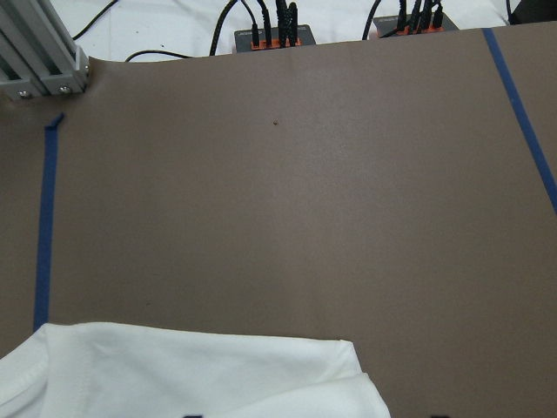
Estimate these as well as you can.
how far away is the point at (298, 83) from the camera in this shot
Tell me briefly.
Around 0.360 m.

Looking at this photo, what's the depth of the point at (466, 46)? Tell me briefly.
Around 0.380 m.

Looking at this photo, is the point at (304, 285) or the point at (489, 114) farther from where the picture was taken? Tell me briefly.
the point at (489, 114)

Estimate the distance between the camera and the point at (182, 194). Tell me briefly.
Somewhere near 0.318 m.

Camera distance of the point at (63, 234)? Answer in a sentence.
It's roughly 0.304 m from the lens.

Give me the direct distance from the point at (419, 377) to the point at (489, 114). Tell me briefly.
Best guess: 0.231 m.

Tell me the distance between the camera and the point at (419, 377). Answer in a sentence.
The camera is 0.273 m from the point at (419, 377).

